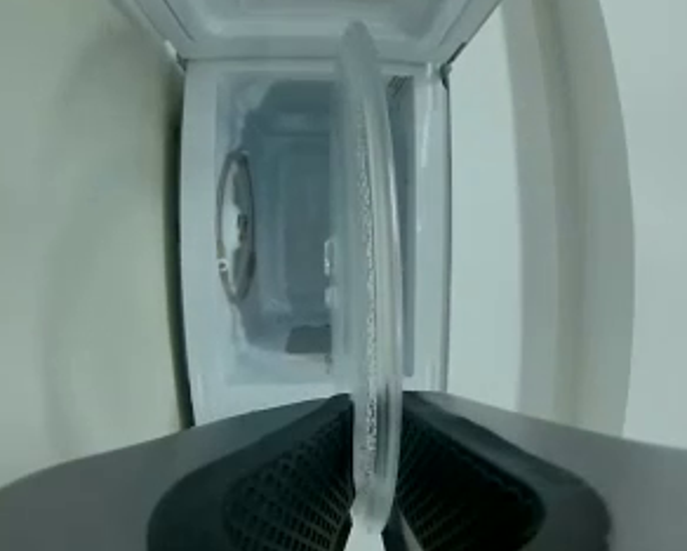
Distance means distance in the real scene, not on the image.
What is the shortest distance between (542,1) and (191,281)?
1.012m

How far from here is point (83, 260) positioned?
19.8 cm

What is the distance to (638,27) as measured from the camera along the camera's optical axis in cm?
52.4

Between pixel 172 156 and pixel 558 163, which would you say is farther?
pixel 558 163

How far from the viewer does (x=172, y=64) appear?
11.04 inches

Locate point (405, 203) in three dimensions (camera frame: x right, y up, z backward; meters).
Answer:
(0.057, 0.065, -0.314)

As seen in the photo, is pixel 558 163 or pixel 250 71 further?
pixel 558 163

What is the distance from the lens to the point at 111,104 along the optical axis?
20.2cm

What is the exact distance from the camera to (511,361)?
705 mm

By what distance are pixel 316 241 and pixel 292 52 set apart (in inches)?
12.64

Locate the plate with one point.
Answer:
(368,257)

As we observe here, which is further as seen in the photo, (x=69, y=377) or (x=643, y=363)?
(x=643, y=363)

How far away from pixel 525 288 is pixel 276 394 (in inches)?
23.18

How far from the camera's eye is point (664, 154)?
0.545 m

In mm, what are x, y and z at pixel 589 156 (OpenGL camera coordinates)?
(536, 247, -641)

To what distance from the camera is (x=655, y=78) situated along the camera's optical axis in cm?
53.4

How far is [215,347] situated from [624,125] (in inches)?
30.64

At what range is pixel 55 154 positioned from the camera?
0.518ft
